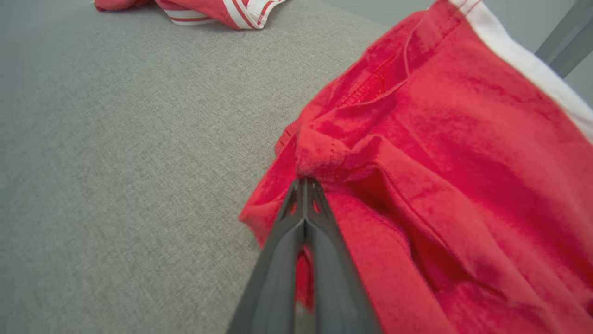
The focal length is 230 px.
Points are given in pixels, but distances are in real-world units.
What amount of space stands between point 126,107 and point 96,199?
7.9 centimetres

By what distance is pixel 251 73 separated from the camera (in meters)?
0.188

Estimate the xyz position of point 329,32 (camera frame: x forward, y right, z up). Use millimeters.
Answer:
(229, 34, 135)

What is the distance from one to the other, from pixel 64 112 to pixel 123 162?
0.318 ft

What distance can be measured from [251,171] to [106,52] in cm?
22.2

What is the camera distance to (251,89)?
17.6 centimetres

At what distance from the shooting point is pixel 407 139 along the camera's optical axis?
122 mm

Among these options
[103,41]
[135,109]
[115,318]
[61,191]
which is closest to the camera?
[115,318]

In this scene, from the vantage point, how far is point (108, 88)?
7.48 inches

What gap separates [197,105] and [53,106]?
0.136 meters

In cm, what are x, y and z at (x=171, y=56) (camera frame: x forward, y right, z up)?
(20.9, -11.6, 10.2)

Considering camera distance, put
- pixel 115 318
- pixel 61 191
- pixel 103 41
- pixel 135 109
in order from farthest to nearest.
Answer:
1. pixel 103 41
2. pixel 135 109
3. pixel 61 191
4. pixel 115 318

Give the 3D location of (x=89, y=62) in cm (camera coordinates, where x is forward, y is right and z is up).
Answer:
(21.6, -20.3, 10.3)

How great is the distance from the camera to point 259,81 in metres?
0.181

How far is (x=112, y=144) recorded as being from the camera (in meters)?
0.153

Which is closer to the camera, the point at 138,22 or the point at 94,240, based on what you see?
the point at 94,240

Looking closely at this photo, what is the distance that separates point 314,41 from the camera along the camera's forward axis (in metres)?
0.217

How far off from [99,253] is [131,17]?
285 mm

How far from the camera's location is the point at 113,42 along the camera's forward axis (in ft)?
0.765

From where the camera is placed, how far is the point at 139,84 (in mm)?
188

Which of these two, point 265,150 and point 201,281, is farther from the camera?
point 265,150

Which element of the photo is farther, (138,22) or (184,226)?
(138,22)

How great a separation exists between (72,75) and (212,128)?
0.175 meters
